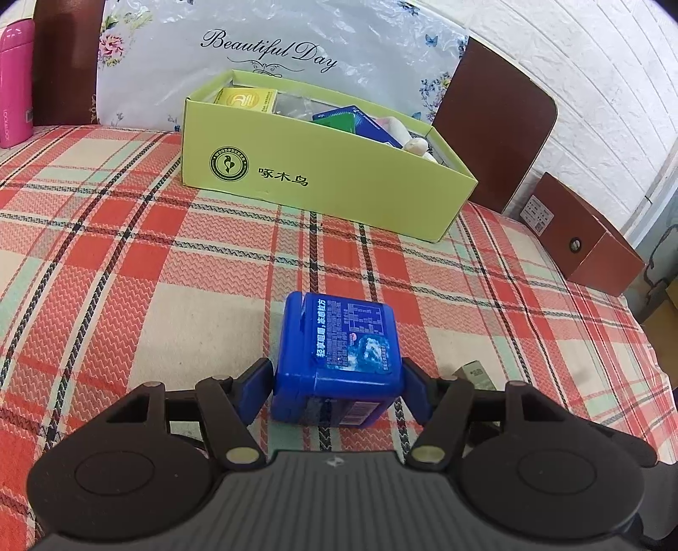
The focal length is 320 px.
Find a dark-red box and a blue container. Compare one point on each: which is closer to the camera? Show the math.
Dark-red box: pixel (594, 257), depth ≈ 37.7 cm
Blue container: pixel (337, 371), depth ≈ 13.1 cm
Comparison: 13.1 < 37.7
Answer: blue container
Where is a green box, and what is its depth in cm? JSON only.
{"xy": [335, 173], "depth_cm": 26.7}
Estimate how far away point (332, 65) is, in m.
0.320
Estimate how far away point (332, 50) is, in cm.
30.6
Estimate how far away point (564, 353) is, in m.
0.294
